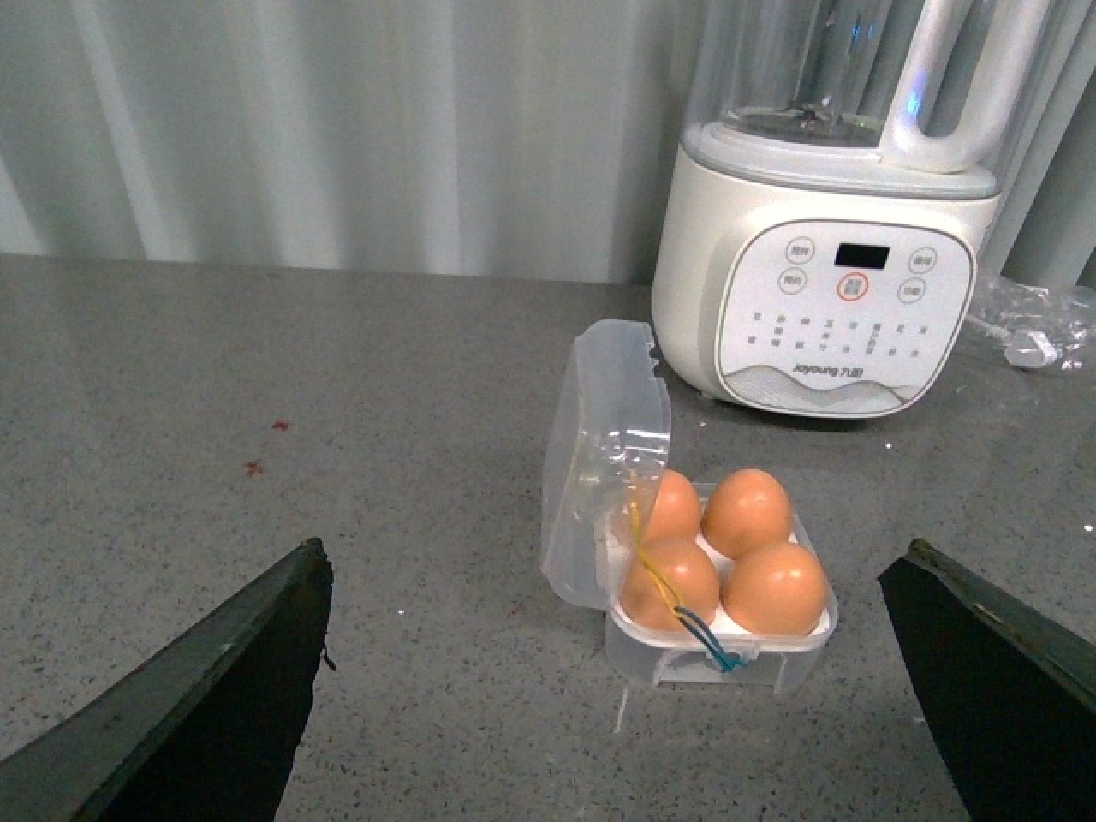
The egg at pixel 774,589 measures 1.6 inches across.
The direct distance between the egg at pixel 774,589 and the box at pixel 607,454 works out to 3.9 inches.
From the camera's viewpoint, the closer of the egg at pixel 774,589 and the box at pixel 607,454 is the box.
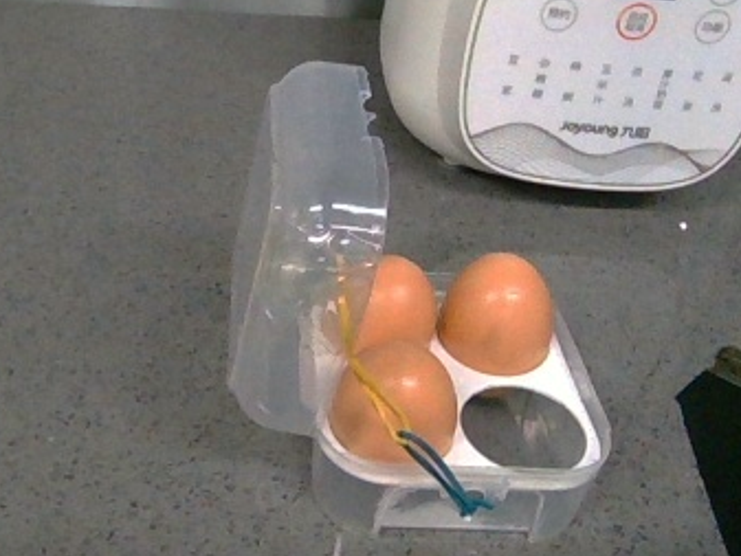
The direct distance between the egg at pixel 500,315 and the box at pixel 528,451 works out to 1.8 inches.
